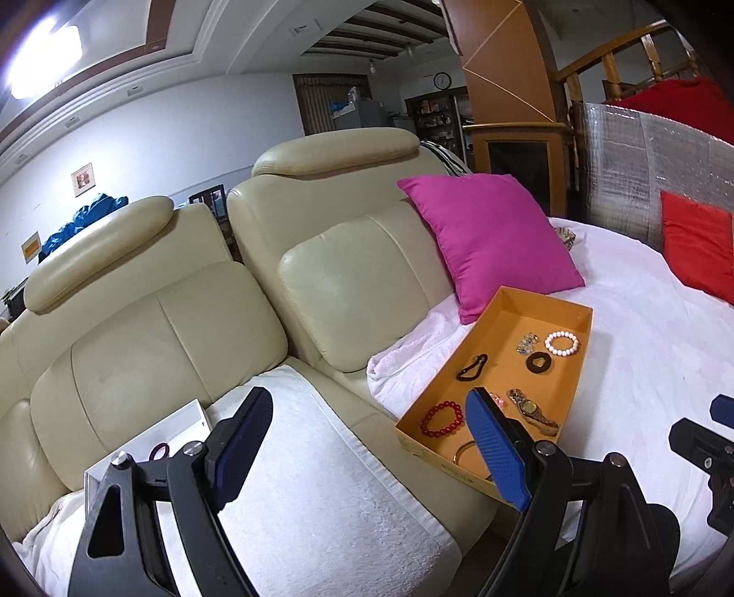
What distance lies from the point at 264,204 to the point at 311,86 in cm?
424.2

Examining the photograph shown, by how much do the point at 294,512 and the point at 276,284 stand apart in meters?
0.47

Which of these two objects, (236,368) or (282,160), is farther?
(282,160)

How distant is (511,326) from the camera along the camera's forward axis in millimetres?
498

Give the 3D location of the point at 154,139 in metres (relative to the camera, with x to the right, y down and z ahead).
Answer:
(-2.559, -2.129, 2.162)

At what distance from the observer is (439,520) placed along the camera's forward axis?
26.4 centimetres

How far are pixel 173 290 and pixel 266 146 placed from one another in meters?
3.67

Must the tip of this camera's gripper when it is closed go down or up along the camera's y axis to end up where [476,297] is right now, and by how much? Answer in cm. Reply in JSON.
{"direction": "up", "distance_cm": 7.3}

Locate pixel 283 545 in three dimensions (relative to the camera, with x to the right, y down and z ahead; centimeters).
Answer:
(-9.6, 26.3, 23.5)

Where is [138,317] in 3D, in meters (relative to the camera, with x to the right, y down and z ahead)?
(-0.459, 0.001, 0.432)

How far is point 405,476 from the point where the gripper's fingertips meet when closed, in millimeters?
258

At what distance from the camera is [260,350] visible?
0.58 metres

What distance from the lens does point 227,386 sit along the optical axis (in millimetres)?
502

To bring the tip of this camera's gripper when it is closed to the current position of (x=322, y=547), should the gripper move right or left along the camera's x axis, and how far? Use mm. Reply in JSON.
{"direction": "left", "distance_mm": 49}

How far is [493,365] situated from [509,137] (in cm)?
95.6

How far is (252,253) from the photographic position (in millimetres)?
642

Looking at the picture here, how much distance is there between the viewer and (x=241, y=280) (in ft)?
1.99

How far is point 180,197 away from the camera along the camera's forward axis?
2.69 meters

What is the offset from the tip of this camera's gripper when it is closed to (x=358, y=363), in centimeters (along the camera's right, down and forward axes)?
(-1.5, 5.9, 42.4)

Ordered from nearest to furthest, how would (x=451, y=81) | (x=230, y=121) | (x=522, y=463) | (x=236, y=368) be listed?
(x=522, y=463), (x=236, y=368), (x=230, y=121), (x=451, y=81)

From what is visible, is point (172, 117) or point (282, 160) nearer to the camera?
point (282, 160)

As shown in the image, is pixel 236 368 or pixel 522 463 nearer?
pixel 522 463

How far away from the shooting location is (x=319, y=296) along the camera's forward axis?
1.771 feet

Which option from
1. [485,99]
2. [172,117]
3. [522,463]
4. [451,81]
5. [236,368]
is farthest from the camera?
[451,81]

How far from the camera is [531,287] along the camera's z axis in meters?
0.53

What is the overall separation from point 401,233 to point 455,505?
52.6 centimetres

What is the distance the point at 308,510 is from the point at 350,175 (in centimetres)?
70.1
